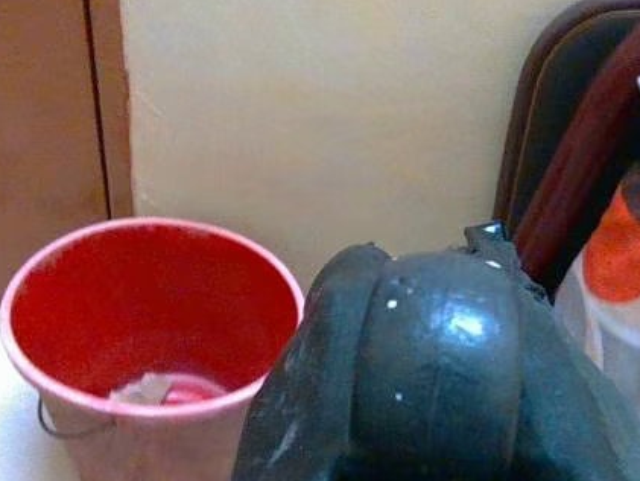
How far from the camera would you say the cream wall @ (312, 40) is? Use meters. 0.616 m
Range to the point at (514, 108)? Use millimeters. 607 mm
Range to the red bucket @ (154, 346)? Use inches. 32.4 in
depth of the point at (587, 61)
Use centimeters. 54.1 cm
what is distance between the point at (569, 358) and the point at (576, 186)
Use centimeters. 52.9 cm
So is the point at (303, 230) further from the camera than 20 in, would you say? Yes
